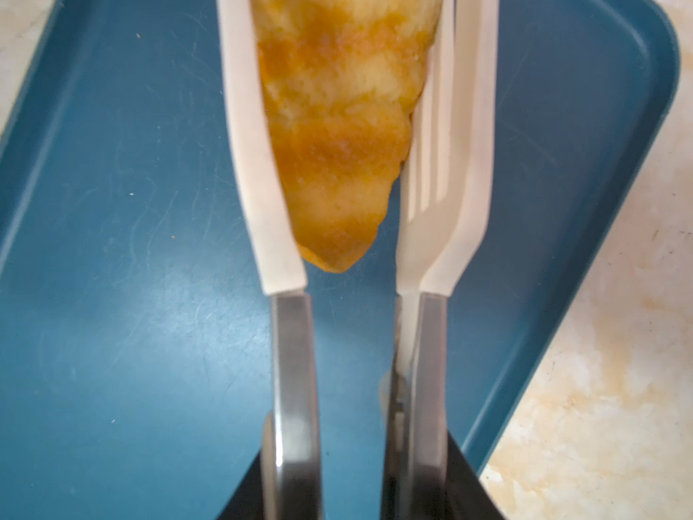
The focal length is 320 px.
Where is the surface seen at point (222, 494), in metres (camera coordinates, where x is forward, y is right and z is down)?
(0.177, -0.066, 0.117)

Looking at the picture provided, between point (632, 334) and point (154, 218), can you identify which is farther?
point (632, 334)

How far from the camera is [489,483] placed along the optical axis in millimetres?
201

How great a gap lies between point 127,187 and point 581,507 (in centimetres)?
32.2

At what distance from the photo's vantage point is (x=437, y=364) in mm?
69

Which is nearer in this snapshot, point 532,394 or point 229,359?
point 229,359

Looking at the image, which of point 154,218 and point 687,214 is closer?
point 154,218

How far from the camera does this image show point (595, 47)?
158mm

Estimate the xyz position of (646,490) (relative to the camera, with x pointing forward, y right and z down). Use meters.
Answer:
(0.217, 0.204, 0.146)

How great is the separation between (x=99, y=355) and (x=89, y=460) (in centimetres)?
5.3

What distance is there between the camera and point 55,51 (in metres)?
0.131

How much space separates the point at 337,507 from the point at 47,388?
6.28 inches

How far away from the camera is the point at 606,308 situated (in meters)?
0.190

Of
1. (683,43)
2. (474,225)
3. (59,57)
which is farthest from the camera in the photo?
(683,43)

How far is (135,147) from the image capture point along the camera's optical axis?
0.144m

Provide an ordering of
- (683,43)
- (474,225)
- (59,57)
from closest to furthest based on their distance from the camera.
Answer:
1. (474,225)
2. (59,57)
3. (683,43)

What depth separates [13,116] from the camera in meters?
0.131

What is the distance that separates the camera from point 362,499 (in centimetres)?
18.7

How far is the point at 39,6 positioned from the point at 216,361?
0.166 meters

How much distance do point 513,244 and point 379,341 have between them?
87 millimetres

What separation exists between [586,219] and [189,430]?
23.7cm

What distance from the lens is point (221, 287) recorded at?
0.157 meters

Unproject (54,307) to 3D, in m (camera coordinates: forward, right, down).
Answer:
(0.152, -0.136, 0.021)
